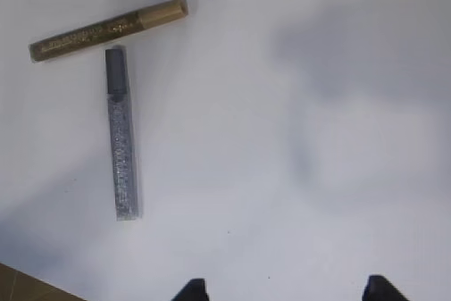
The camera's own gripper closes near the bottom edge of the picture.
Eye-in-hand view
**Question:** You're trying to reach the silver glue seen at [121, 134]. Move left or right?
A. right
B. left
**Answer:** B

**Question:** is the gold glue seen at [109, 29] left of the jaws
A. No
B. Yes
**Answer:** B

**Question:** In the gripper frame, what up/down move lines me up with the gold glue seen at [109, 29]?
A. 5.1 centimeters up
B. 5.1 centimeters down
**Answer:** A

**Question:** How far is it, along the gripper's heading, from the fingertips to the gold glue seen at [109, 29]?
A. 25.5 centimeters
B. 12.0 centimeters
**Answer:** A

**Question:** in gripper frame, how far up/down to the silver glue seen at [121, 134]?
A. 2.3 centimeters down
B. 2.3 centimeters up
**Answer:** A

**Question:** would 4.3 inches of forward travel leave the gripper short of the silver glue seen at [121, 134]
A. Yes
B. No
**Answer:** A

